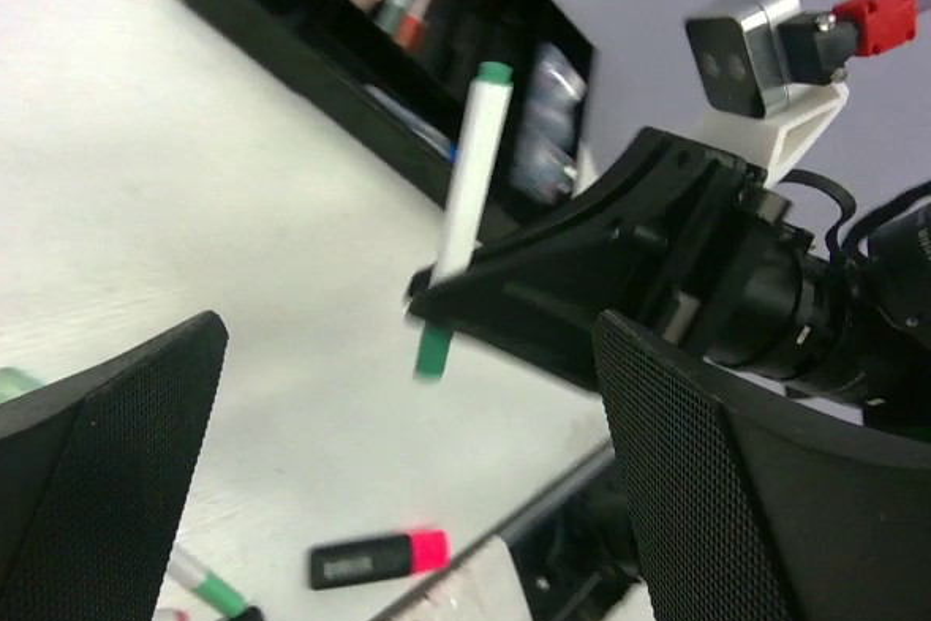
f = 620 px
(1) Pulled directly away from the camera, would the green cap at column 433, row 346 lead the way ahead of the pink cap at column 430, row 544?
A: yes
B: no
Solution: B
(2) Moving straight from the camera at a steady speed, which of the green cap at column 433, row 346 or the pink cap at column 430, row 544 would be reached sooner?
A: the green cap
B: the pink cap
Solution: A
